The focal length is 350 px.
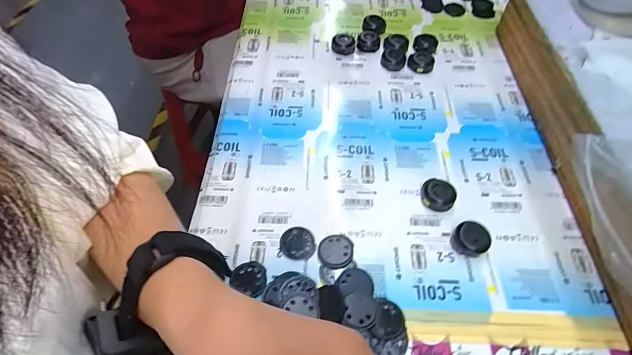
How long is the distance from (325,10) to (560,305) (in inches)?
17.64

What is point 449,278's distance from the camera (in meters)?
0.290

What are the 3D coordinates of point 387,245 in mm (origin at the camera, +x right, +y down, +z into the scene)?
(61, 58, 304)

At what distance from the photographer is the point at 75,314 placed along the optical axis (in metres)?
0.205

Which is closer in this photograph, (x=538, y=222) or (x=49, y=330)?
(x=49, y=330)

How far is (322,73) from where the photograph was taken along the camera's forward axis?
430 mm

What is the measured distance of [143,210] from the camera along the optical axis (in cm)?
27.5

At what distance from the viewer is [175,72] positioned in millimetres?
747

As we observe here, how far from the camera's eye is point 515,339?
0.864 ft

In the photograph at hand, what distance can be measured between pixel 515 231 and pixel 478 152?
0.089 meters

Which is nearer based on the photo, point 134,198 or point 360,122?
point 134,198

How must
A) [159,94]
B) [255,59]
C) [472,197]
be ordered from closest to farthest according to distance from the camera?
1. [472,197]
2. [255,59]
3. [159,94]

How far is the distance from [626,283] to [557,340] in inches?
3.08

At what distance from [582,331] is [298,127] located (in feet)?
0.986

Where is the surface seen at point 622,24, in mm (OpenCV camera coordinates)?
(317, -158, 367)

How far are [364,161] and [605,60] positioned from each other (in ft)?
0.794

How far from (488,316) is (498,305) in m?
0.013

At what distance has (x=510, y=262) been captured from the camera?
11.71 inches

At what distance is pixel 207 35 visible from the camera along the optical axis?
691 mm

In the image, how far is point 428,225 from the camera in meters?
0.315

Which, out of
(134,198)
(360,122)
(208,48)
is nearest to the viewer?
(134,198)

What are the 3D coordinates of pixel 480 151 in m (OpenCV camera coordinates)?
(0.168, -0.026, 0.361)

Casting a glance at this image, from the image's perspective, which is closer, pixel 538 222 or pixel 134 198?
pixel 134 198
